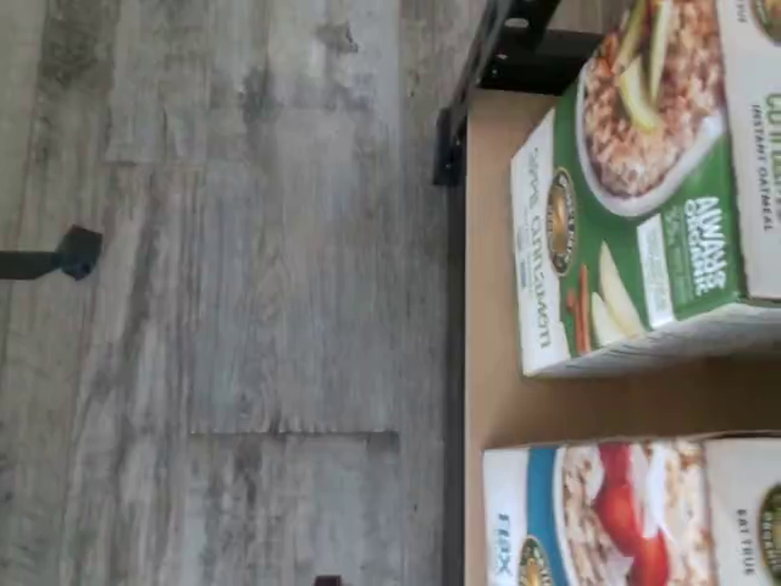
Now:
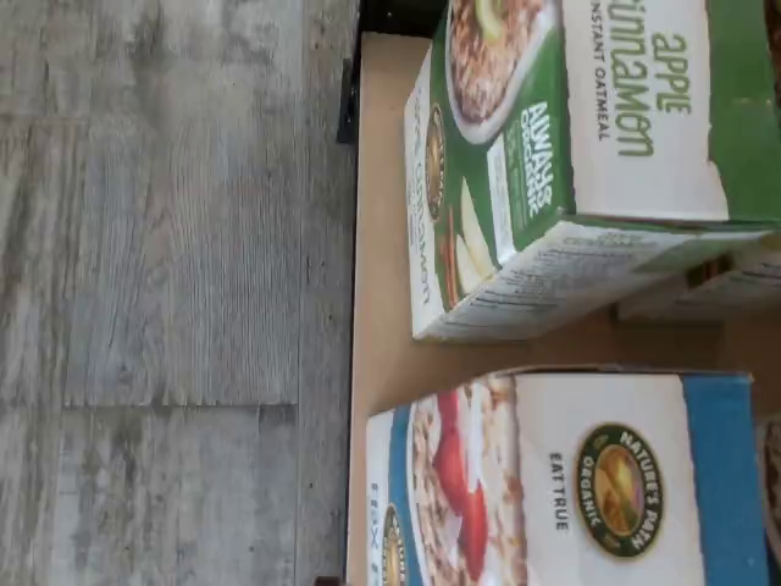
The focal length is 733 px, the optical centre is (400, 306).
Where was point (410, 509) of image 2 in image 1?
[559, 543]
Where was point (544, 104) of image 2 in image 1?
[715, 199]
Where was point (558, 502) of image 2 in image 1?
[745, 551]
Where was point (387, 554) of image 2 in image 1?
[525, 581]
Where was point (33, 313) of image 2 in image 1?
[160, 346]
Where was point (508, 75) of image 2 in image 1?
[667, 164]
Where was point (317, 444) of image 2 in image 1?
[420, 470]
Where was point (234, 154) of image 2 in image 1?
[338, 197]
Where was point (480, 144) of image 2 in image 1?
[627, 217]
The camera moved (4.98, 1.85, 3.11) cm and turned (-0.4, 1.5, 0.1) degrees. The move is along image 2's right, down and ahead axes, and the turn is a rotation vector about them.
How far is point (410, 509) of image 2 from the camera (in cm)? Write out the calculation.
In image 1: (559, 543)
Lens distortion: small
Without the rotation = (559, 543) rotated by (0.4, -1.5, -0.1) degrees = (539, 536)
Disparity in x = 539 - 410 = 129 px
Pixels from centre = 539 - 400 = 139 px
Depth = (focal length * move right - pixels from centre * move ahead) / disparity = (733 * 4.98 - 139 * 3.11) / 129 = (3650.34 - 432.29) / 129 = 3218.05 / 129 = 24.9 cm
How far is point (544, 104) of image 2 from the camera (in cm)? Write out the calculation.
In image 1: (715, 199)
Lens distortion: small
Without the rotation = (715, 199) rotated by (0.4, -1.5, -0.1) degrees = (693, 194)
Disparity in x = 693 - 544 = 149 px
Pixels from centre = 693 - 400 = 293 px
Depth = (focal length * move right - pixels from centre * move ahead) / disparity = (733 * 4.98 - 293 * 3.11) / 149 = (3650.34 - 911.23) / 149 = 2739.11 / 149 = 18.4 cm
